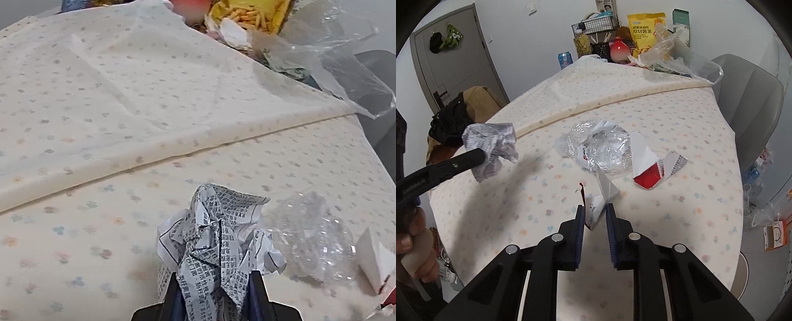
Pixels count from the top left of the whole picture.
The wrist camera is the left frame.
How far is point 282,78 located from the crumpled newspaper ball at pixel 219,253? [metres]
0.542
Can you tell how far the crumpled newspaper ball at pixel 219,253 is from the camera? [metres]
0.108
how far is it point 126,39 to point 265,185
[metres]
0.316
